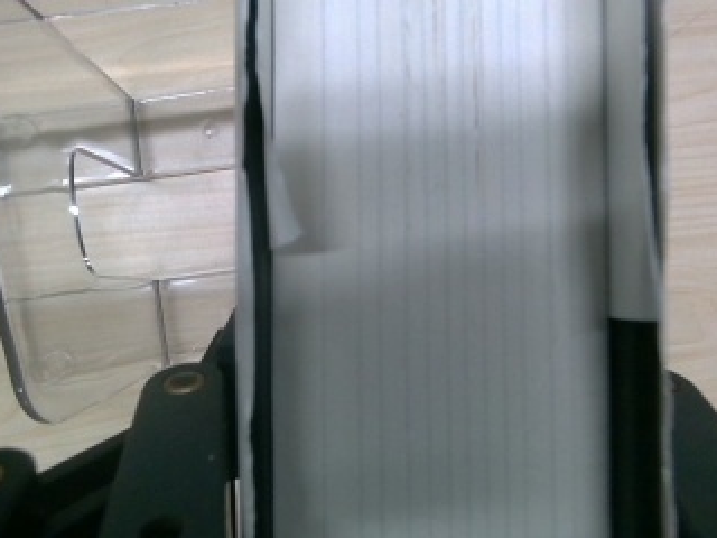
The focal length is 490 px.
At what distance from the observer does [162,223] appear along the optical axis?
0.832ft

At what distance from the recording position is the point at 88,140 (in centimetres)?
24.9

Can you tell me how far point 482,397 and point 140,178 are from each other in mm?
239

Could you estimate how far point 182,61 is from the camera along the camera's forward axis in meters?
0.254

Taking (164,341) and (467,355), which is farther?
(164,341)

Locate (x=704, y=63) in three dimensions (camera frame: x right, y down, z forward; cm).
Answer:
(19.4, -11.5, 27.7)

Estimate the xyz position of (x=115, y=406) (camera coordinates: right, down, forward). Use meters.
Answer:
(-0.129, 0.073, 0.252)

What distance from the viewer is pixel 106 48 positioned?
0.251 metres

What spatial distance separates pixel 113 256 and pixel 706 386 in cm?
33.6

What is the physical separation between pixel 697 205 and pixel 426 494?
289 mm

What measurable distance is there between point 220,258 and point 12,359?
13.1 cm

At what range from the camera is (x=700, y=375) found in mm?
279

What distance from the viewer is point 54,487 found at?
0.060m

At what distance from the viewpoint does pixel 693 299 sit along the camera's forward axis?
10.96 inches

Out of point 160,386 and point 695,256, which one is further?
point 695,256

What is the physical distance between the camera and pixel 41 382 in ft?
0.815

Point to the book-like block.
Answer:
[440, 270]

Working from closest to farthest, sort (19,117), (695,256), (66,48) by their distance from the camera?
1. (66,48)
2. (19,117)
3. (695,256)
